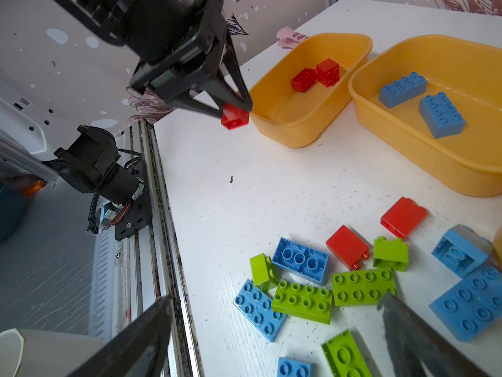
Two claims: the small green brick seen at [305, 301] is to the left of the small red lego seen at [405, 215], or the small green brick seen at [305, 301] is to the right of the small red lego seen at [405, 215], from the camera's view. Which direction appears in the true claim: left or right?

left

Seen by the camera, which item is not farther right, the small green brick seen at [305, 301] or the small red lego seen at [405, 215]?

the small green brick

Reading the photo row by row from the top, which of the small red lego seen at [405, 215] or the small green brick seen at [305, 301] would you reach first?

the small red lego

